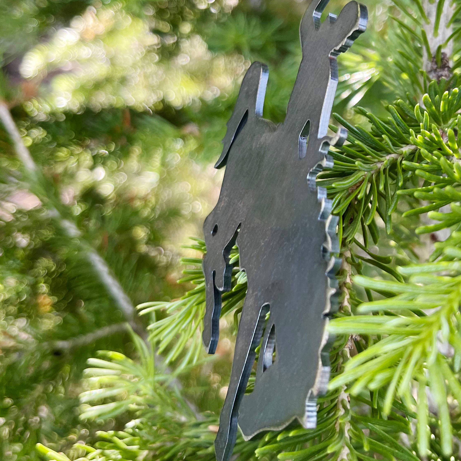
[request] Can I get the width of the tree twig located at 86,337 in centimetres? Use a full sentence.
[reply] The width of the tree twig located at 86,337 is 0.4 cm.
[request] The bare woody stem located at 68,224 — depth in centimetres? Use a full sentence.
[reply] In this image, the depth of the bare woody stem located at 68,224 is roughly 25.2 cm.
